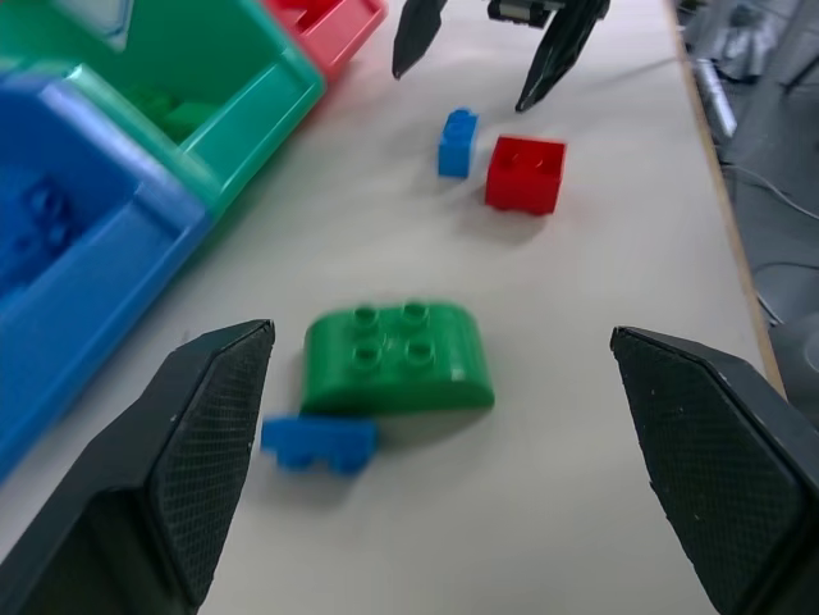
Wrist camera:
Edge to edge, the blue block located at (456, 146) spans 0.016 m.
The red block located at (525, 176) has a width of 0.031 m.
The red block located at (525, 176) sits 0.217 m from the camera.
